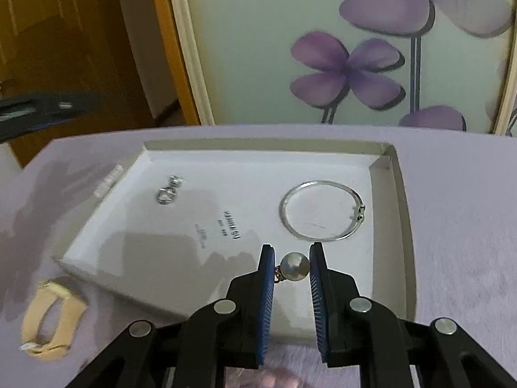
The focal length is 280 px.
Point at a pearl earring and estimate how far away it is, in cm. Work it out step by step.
Pixel: (295, 267)
Edges: (292, 252), (292, 281)
Size in pixels = 281 - 252 = 29 px
True size ≈ 1.4 cm
Distance = focal length · true size / size in pixels = 280 · 1.4 / 29 = 13.5 cm
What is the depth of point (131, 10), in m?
1.431
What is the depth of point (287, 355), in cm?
14.6
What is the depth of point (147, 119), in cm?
178.1
